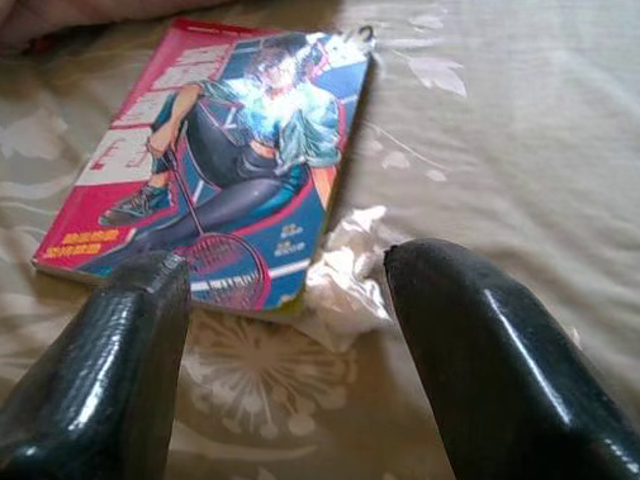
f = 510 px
- Give the depth of the spot at <520, 323> relative to the camera. [centimeters] Use a full sentence.
- The estimated depth of the spot at <520, 323> from the camera is 6.6 cm.
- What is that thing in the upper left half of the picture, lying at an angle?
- It's a book with a comic-style cover showing a seated figure holding a racket.
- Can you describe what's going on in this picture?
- A colourful illustrated book lies on a beige, floral-patterned cloth, with a crumpled, shiny whitish piece of material beside it. Two dark gripper fingers reach in from the bottom of the view. Part of something pinkish, perhaps someone's skin, shows at the top left.
- From the camera, how far is the spot at <461, 232> in centimeters? Use a full sentence.
- The spot at <461, 232> appears at a camera distance of 21.2 cm.
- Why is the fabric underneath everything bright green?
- It isn't green; the fabric is beige with a pale floral pattern.
- Please tell me the depth of the comic book at <221, 157> as seen from the camera. [centimeters] Use a full sentence.
- From where the picture was taken, the comic book at <221, 157> is about 23.9 cm away.
- Distance of the spot at <356, 322> relative to the comic book at <221, 157> in centimeters? Use a full sentence.
- The comic book at <221, 157> and the spot at <356, 322> sit about 10.4 cm from each other.
